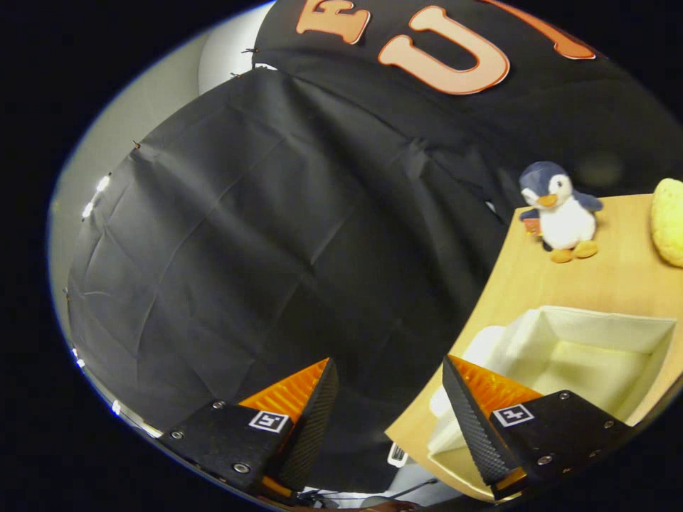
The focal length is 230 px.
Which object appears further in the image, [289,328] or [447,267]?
[447,267]

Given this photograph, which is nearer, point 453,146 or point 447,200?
point 453,146

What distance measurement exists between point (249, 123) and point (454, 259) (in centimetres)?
94.3

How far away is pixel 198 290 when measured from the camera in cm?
57.1

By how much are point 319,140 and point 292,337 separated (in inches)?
28.00

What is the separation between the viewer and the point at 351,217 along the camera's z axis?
28.00 inches

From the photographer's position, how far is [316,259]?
2.215ft

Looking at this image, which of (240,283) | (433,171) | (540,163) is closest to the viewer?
(540,163)

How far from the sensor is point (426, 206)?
743 mm

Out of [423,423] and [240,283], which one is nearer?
[423,423]

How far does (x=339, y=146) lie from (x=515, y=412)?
0.839m

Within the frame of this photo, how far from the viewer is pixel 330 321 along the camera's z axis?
66.5 centimetres

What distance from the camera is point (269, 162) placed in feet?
2.181

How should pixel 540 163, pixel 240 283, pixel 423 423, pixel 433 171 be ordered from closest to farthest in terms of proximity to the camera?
pixel 540 163
pixel 423 423
pixel 240 283
pixel 433 171

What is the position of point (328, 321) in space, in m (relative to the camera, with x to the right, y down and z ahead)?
(-0.044, 0.217, 0.664)

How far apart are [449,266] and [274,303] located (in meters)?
0.612

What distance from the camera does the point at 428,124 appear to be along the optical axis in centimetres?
61.9

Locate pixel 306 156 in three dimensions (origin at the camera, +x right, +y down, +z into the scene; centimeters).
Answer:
(-12.7, -36.8, 69.0)

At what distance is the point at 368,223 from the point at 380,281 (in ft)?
0.703

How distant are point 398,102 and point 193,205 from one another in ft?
2.425

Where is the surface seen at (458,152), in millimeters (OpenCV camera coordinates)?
(375, -413, 647)

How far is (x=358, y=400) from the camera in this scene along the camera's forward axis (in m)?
0.648

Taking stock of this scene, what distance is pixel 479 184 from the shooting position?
67.7 cm
